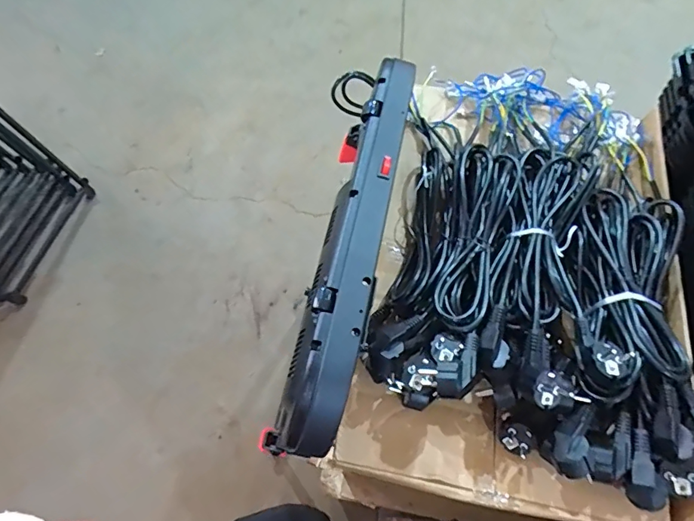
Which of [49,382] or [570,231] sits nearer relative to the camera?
[570,231]

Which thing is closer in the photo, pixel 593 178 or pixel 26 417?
pixel 593 178

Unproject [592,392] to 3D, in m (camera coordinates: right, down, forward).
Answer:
(0.242, 0.130, 0.440)

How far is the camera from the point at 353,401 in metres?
0.488

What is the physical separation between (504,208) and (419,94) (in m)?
0.229

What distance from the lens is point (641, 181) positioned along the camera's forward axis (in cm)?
61.2

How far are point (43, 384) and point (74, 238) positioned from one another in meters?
0.479

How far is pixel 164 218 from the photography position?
1.475 metres

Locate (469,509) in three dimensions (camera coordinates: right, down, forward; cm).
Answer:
(17.8, 36.4, 65.2)

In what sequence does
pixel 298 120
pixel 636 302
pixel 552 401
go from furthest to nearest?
pixel 298 120 > pixel 636 302 > pixel 552 401

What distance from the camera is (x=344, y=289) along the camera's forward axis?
409 mm

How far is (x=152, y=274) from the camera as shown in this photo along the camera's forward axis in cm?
148.3

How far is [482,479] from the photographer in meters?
0.462

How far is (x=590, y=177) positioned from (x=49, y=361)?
1.594m

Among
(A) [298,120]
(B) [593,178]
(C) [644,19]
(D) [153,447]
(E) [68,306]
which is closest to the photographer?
(B) [593,178]

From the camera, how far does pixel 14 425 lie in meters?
1.375

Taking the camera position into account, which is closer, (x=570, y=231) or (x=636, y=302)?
(x=636, y=302)

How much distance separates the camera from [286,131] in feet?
5.456

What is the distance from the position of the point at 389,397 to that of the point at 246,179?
1328 millimetres

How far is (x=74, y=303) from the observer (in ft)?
4.790

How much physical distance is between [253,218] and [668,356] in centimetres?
133.4

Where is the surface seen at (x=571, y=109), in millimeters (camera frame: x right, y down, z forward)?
(323, -217, 641)

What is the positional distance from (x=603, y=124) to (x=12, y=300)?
1688mm
